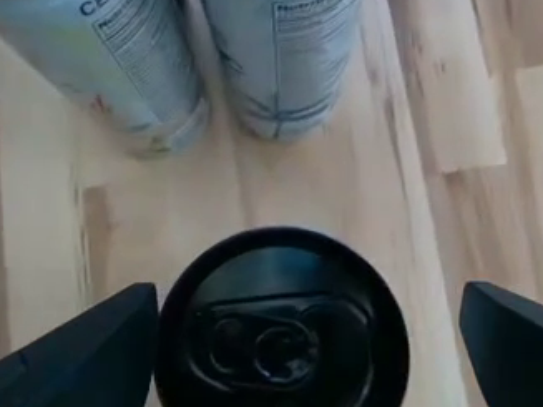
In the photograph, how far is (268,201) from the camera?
278mm

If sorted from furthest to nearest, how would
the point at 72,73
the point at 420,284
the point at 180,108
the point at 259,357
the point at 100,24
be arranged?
1. the point at 420,284
2. the point at 180,108
3. the point at 72,73
4. the point at 100,24
5. the point at 259,357

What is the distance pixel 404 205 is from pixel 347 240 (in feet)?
0.112

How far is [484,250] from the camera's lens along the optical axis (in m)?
0.270

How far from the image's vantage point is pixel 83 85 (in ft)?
0.607

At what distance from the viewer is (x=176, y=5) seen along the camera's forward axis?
20.1 centimetres

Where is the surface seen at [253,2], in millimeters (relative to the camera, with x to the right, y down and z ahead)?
(-5, -55, 149)

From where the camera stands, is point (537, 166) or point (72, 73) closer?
point (72, 73)

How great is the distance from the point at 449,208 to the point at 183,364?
0.196 metres

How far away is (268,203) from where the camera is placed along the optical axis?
0.913ft

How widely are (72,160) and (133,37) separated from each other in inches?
5.28

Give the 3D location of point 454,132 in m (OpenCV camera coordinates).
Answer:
(0.095, -0.037, 0.281)

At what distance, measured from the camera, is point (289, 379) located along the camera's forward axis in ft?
0.368

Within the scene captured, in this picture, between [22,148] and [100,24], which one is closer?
[100,24]

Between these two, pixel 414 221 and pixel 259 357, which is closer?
pixel 259 357

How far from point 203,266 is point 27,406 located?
61 mm

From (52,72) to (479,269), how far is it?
0.212 metres

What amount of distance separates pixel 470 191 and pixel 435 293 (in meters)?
0.055

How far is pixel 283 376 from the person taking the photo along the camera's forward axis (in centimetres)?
11.2

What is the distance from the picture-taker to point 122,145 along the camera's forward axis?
0.883 feet

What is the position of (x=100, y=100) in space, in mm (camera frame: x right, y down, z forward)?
(-63, -38, 200)

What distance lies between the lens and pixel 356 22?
0.192 metres

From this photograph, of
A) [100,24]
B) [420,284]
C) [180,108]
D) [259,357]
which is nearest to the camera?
[259,357]
